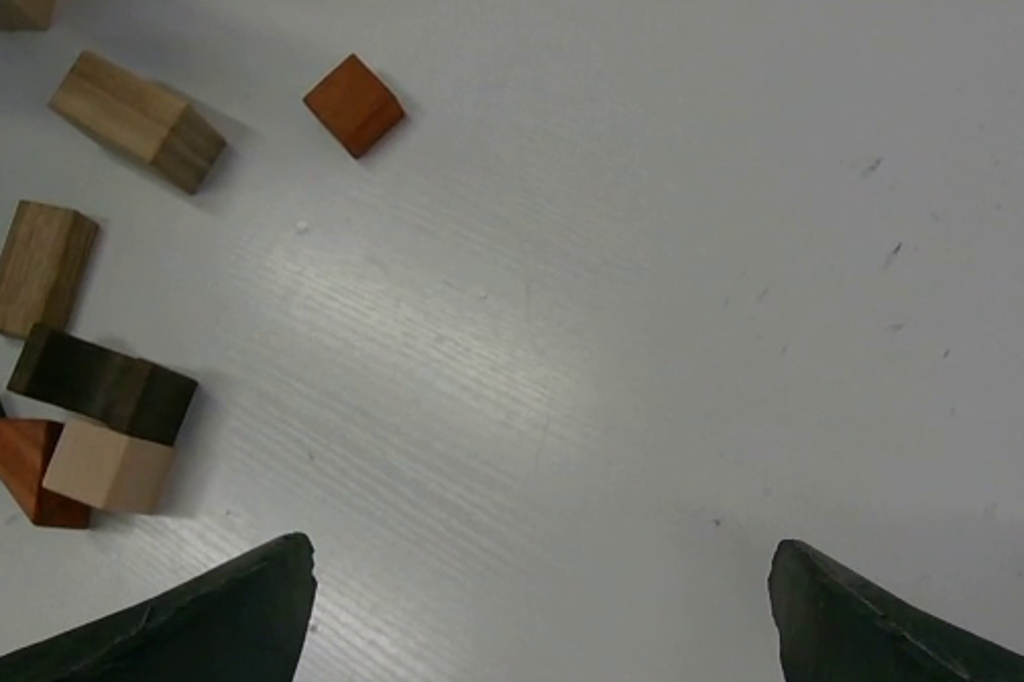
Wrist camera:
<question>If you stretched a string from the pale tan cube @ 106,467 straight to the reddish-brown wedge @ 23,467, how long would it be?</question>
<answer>roughly 3.7 cm</answer>
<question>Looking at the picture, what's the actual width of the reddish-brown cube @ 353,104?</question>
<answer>roughly 3.3 cm</answer>
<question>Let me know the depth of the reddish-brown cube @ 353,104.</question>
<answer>roughly 33.0 cm</answer>
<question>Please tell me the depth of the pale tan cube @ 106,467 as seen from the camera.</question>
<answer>roughly 30.5 cm</answer>
